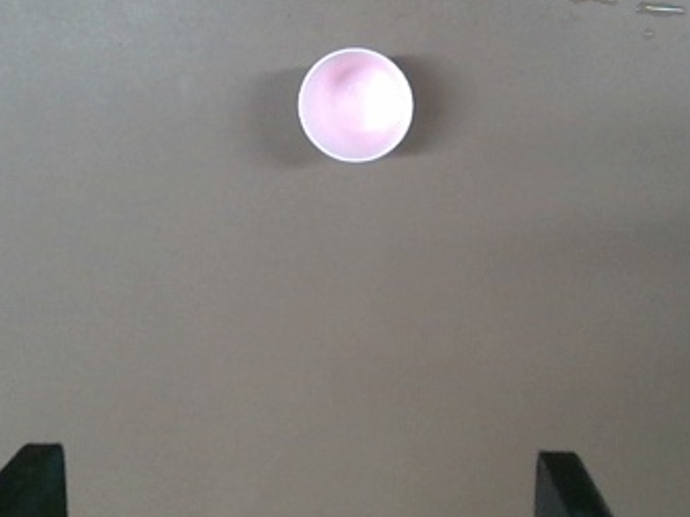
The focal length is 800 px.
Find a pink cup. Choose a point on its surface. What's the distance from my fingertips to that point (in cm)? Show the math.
Where the fingertips would meet: at (302, 496), depth ≈ 16.4 cm
Pink cup: at (357, 104), depth ≈ 60.6 cm
Forward = object depth − fingertip depth = 60.6 − 16.4 = 44.2 cm
Right of the fingertips ≈ 1.4 cm
Down from the fingertips ≈ -13.1 cm
Distance = √(forward² + right² + down²) = √(44.2² + 1.4² + (-13.1)²) = 46.1 cm
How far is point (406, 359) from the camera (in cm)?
65.5
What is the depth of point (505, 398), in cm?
65.9
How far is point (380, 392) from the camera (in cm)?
66.0
